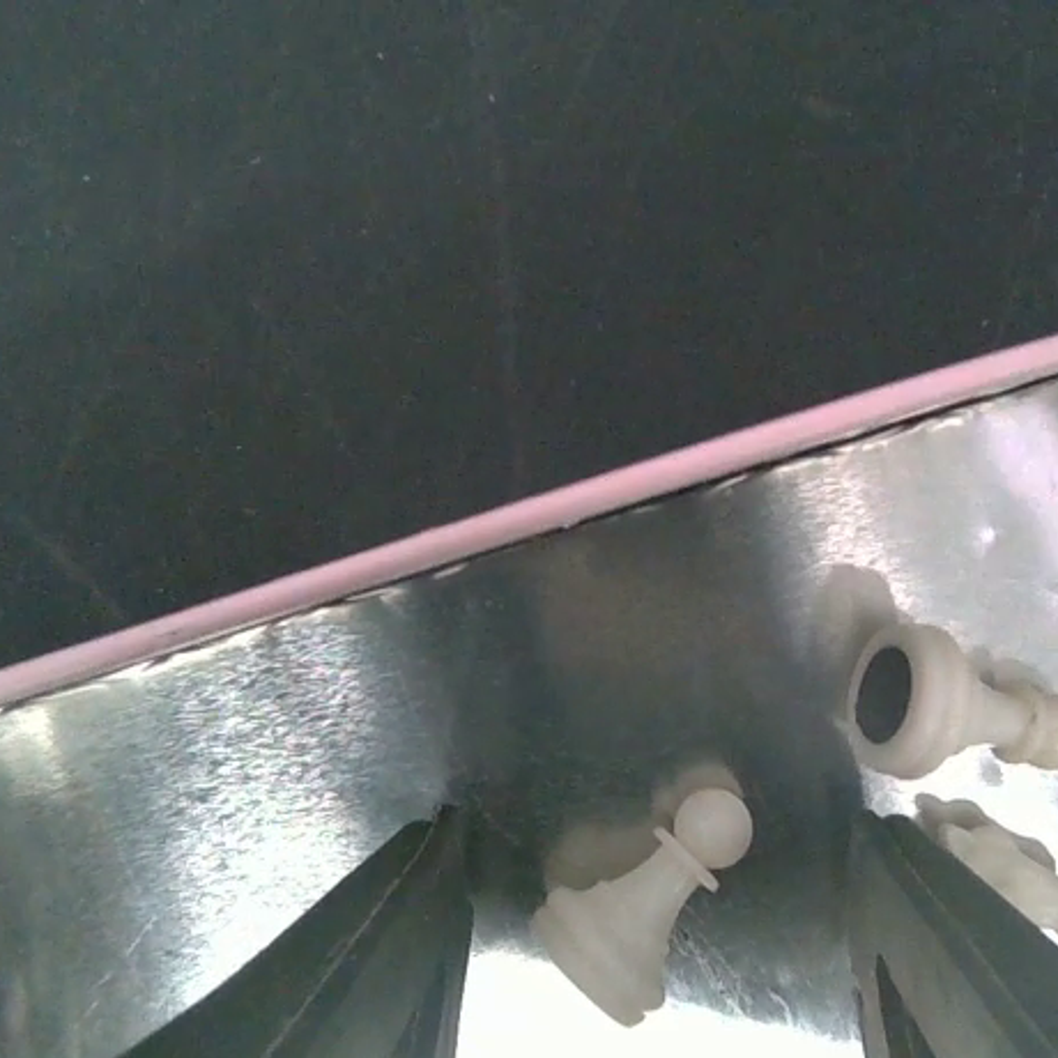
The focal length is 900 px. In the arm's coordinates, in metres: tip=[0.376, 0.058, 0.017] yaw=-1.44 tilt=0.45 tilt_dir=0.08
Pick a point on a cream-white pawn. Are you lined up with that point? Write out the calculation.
Cream-white pawn: at (638, 902)
Where the gripper would land: (658, 861)
Offset right in the picture ~ -0.003 m
Offset up in the picture ~ -0.004 m
Picture right, in the arm's axes = (cos(yaw), sin(yaw)) = (cos(-1.44), sin(-1.44)) = (0.130, -0.991)
Picture up, in the arm's axes = (-sin(yaw), cos(yaw)) = (0.991, 0.130)
Move = offset right * picture right + offset up * picture up = -0.003 * (0.130, -0.991) + (-0.004) * (0.991, 0.130) = (-0.004, 0.002) m
Goal = tip + move = (0.376, 0.058) + (-0.004, 0.002) = (0.372, 0.060) m
Distance to move = sqrt((-0.004)**2 + 0.002**2) = 0.004 m
Lined up (within 0.02 m)? 0.004 < 0.02, so yes
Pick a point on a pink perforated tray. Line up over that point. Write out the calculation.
Pink perforated tray: at (596, 493)
Where the gripper would land: (658, 861)
Offset right in the picture ~ -0.007 m
Offset up in the picture ~ 0.040 m
Picture right, in the arm's axes = (cos(yaw), sin(yaw)) = (cos(-1.44), sin(-1.44)) = (0.130, -0.991)
Picture up, in the arm's axes = (-sin(yaw), cos(yaw)) = (0.991, 0.130)
Move = offset right * picture right + offset up * picture up = -0.007 * (0.130, -0.991) + 0.040 * (0.991, 0.130) = (0.039, 0.012) m
Goal = tip + move = (0.376, 0.058) + (0.039, 0.012) = (0.415, 0.070) m
Distance to move = sqrt(0.039**2 + 0.012**2) = 0.041 m
Already lined up (within 0.02 m)? 0.041 >= 0.02, so no
